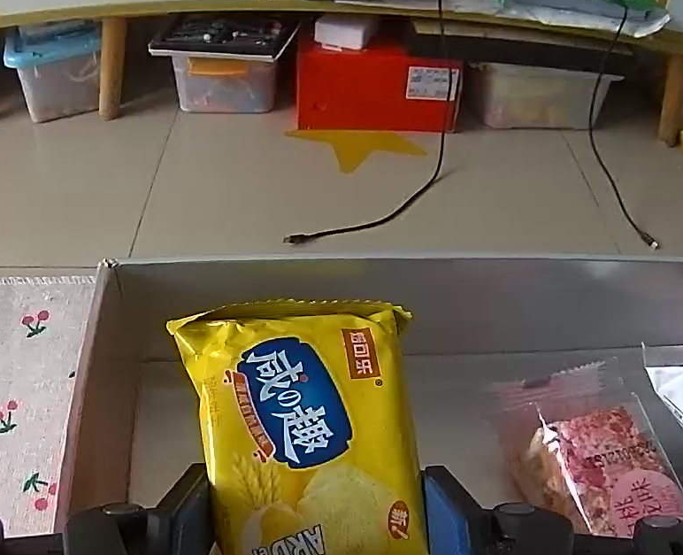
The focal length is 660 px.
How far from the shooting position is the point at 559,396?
0.180 metres

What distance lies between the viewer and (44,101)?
2.949ft

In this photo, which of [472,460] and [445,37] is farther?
[445,37]

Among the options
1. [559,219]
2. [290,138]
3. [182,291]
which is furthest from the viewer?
[290,138]

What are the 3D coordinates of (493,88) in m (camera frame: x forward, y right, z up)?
(0.906, 0.218, 0.273)

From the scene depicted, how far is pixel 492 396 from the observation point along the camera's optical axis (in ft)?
0.686

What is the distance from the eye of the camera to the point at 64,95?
2.956 ft

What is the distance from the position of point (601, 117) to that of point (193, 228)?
68.7 cm

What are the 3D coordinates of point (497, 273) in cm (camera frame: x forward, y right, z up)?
(20.0, 4.8, 0.1)

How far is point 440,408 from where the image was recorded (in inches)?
8.03

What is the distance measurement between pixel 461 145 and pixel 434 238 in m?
0.209

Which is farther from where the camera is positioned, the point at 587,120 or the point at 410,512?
the point at 587,120

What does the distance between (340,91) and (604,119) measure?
1.492ft

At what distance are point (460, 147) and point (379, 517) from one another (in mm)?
826

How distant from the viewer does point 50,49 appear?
841 millimetres

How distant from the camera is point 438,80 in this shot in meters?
0.869

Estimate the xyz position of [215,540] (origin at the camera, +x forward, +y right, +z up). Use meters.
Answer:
(0.130, -0.027, -0.055)

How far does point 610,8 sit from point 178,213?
60.9 centimetres

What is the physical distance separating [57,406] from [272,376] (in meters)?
0.089

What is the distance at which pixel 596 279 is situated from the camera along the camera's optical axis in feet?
0.681

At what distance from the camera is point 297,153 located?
34.43 inches

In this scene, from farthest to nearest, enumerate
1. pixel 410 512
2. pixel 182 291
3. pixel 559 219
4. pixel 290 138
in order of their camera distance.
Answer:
pixel 290 138
pixel 559 219
pixel 182 291
pixel 410 512

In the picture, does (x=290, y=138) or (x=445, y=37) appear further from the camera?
(x=290, y=138)
